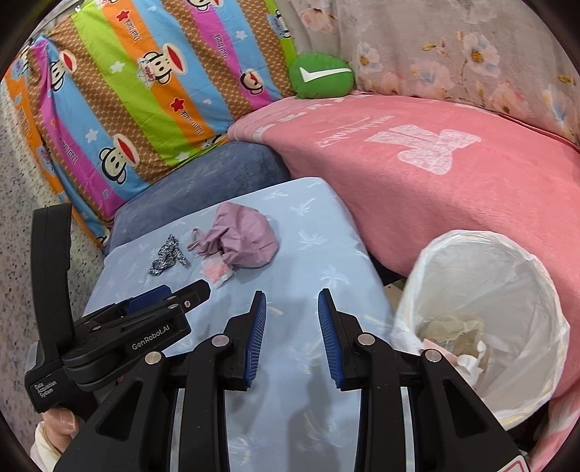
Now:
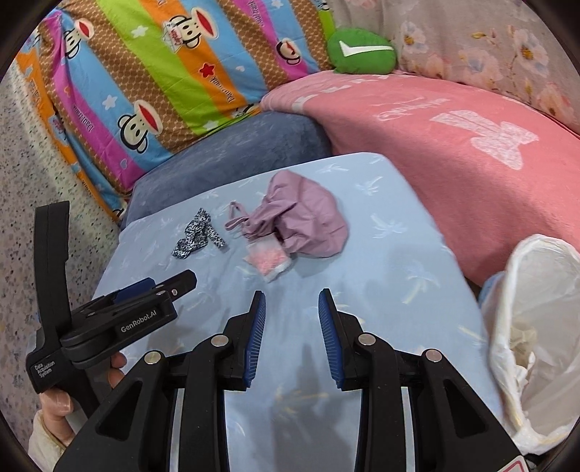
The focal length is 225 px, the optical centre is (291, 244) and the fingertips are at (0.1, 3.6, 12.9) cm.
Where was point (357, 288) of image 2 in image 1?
[281, 289]
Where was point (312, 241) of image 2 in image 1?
[241, 255]
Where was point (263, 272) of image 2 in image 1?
[212, 281]
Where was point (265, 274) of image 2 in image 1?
[213, 282]
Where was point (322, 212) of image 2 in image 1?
[254, 232]
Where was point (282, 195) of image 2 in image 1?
[224, 222]
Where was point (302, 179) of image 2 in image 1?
[241, 207]
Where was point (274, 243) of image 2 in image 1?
[219, 259]
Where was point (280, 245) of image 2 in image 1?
[222, 260]
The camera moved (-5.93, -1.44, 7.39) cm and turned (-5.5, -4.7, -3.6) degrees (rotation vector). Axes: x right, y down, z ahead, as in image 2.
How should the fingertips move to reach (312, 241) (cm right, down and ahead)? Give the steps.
Same point in image 1: (241, 255)
Lens distortion: small
With the camera's turn undone = (241, 255) rotated by (5.5, 4.7, 3.6) degrees = (260, 231)
Shift in x = 260 - 312 = -52 px
Pixels from centre = 260 - 291 = -31 px
Depth = (focal length * move right - pixels from centre * move ahead) / shift = (225 * (-5.93) - (-31) * 7.39) / (-52) = (-1334.25 - (-229.09)) / (-52) = -1105.16 / (-52) = 21.3 cm
Right of the camera = (x - centre x) * depth / focal length = (312 - 291) * 21.3 / 225 = 2.0 cm
Down from the camera = (y - centre y) * depth / focal length = (241 - 244) * 21.3 / 225 = -0.3 cm
Offset = (right, down, depth) - fingertips = (2.0, -0.3, 21.3) - (0.1, 3.6, 12.9) = (1.9, -3.9, 8.4) cm
Between the fingers? no
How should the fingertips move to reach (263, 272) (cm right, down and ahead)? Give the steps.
Same point in image 1: (212, 281)
Lens distortion: too large to triangulate
Depth ≈ 24.6 cm
Right of the camera = (x - centre x) * depth / focal length = (263 - 291) * 24.6 / 225 = -3.1 cm
Down from the camera = (y - centre y) * depth / focal length = (272 - 244) * 24.6 / 225 = 3.1 cm
Offset = (right, down, depth) - fingertips = (-3.1, 3.1, 24.6) - (0.1, 3.6, 12.9) = (-3.2, -0.5, 11.7) cm
Between the fingers? no
